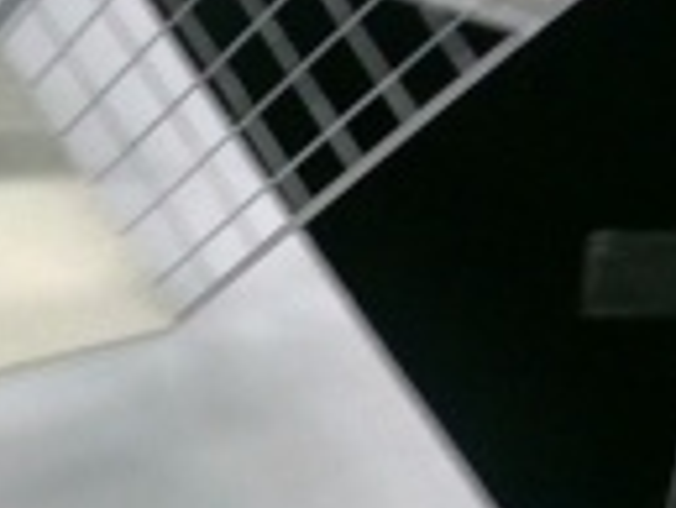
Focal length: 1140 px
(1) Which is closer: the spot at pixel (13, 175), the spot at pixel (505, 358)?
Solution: Pretty sure it's the spot at pixel (13, 175).
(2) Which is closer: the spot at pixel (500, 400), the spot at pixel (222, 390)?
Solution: Pretty sure it's the spot at pixel (222, 390).
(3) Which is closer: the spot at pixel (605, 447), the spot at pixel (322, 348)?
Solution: Pretty sure it's the spot at pixel (322, 348).
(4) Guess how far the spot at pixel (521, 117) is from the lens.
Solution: Maybe 47.6 inches.
